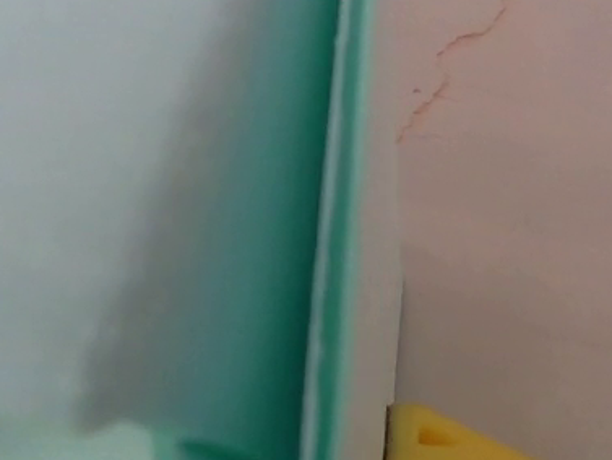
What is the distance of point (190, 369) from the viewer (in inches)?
4.95

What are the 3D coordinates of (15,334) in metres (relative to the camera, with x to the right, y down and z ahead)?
(-0.060, 0.021, 0.136)

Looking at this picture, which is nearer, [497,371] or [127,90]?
[497,371]

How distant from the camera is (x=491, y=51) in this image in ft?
0.437

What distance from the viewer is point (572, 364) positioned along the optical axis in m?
0.119

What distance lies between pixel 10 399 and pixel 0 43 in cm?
8.0

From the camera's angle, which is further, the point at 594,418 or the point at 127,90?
the point at 127,90

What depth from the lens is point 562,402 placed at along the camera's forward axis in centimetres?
11.9

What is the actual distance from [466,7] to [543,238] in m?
0.053

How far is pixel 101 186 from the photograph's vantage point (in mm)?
139

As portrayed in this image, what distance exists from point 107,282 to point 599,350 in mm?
99

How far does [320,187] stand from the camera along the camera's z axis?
13.0 cm

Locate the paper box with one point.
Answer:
(328, 226)

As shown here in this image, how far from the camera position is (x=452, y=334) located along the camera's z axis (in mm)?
125

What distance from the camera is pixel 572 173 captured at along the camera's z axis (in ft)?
0.411

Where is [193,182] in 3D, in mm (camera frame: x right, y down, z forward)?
(-23, -10, 136)

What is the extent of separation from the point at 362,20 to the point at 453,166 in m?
0.037
